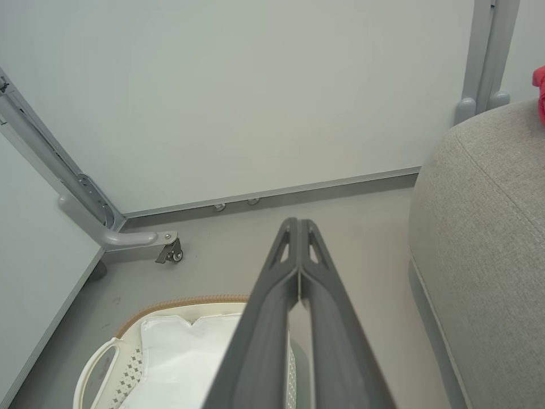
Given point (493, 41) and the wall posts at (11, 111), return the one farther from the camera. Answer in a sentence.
Between point (493, 41) and the wall posts at (11, 111), the greater distance from the camera belongs to the wall posts at (11, 111).
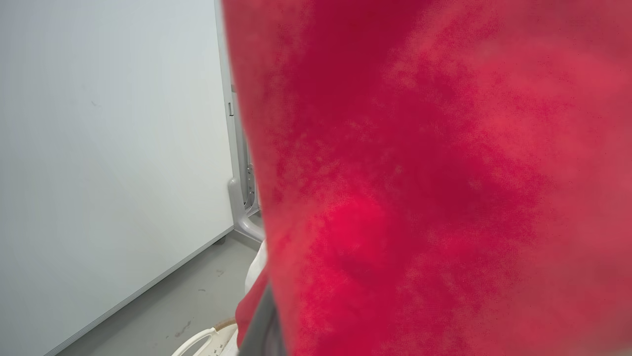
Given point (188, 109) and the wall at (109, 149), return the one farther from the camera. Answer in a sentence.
Between point (188, 109) and the wall at (109, 149), the greater distance from the camera belongs to point (188, 109).
